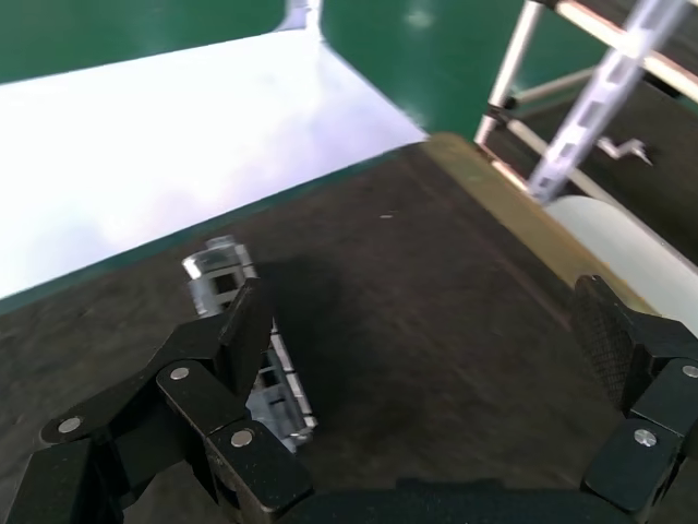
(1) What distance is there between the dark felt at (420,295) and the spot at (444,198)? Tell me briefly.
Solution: My estimate is 3.7 inches.
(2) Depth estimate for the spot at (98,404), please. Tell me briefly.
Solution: The depth is 4.0 inches.
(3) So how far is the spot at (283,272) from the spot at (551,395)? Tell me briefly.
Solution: I get 7.6 inches.
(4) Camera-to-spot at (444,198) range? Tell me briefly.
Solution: It's roughly 14.8 inches from the lens.
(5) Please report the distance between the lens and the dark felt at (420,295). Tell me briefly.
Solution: Depth: 12.8 inches.
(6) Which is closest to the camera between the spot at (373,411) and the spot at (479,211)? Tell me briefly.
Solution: The spot at (373,411), it seems.
